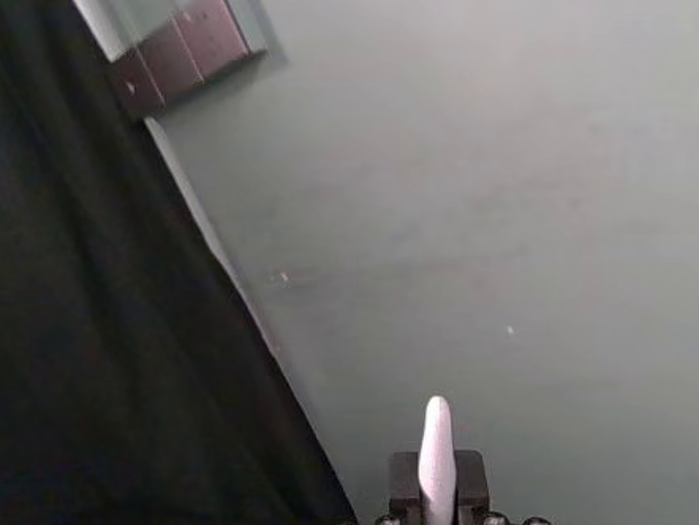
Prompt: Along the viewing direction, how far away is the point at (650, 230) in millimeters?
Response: Approx. 638 millimetres

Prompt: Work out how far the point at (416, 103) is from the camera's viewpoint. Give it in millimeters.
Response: Approx. 719 millimetres

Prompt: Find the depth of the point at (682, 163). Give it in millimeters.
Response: Approx. 596 millimetres

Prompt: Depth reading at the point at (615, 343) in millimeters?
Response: Approx. 715 millimetres

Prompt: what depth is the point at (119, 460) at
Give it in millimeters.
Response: Approx. 962 millimetres

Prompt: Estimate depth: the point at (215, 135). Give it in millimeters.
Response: Approx. 908 millimetres

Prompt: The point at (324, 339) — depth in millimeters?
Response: Approx. 969 millimetres

